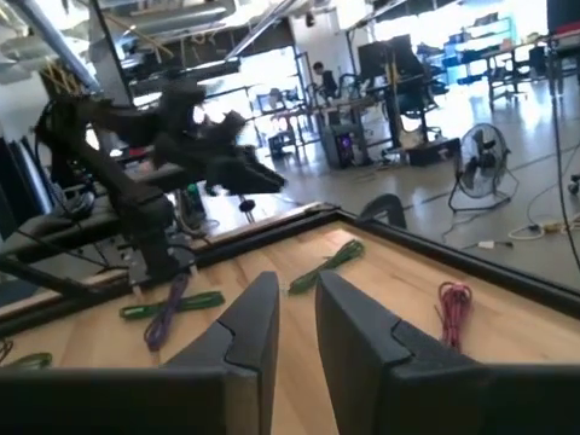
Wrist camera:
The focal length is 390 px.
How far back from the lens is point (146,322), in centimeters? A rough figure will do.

57 cm

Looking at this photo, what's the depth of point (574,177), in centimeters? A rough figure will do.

292 cm

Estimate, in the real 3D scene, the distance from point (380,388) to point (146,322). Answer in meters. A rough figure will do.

0.57 m

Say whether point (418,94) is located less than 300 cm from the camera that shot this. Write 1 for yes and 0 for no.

0

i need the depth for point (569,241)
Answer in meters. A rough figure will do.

2.27 m

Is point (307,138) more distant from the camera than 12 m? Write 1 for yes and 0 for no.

0

